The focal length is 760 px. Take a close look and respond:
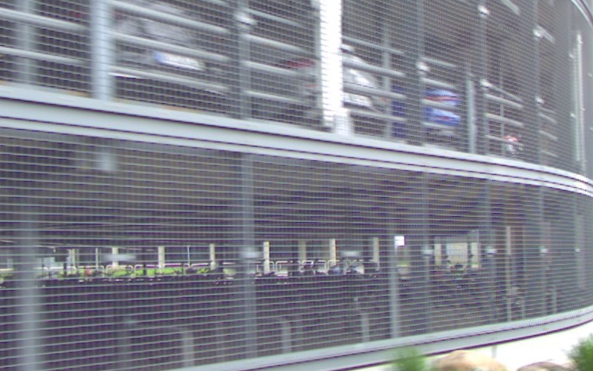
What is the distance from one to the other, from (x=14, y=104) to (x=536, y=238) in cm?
711

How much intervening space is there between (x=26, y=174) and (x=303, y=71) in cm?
251

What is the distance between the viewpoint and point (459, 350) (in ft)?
24.8

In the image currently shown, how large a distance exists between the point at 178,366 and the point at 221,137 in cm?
548

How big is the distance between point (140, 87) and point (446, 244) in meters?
3.65

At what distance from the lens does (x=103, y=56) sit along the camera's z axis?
5145 mm

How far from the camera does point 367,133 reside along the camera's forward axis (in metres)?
7.54

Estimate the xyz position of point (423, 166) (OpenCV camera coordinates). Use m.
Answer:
(1.22, -0.17, 7.76)

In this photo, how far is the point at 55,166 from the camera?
18.2ft

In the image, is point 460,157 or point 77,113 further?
point 460,157

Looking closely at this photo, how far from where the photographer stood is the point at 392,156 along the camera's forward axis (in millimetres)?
7353

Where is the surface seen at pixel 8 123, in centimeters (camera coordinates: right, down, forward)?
(-175, -37, 445)

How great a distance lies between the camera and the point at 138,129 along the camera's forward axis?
5.12m

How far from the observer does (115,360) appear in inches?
426

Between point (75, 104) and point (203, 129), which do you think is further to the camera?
point (203, 129)

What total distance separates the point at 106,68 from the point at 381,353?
3480 mm

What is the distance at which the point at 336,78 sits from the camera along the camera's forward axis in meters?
7.00

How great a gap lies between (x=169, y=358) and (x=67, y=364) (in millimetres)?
1499

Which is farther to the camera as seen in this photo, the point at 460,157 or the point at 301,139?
the point at 460,157

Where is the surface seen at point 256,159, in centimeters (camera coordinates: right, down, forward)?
(-38, -22, 683)

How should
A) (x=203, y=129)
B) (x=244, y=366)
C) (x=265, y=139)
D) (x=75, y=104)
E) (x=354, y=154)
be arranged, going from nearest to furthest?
(x=75, y=104)
(x=203, y=129)
(x=265, y=139)
(x=354, y=154)
(x=244, y=366)

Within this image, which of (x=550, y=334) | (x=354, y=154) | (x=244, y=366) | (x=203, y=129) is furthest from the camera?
(x=244, y=366)

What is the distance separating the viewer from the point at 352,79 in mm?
8372
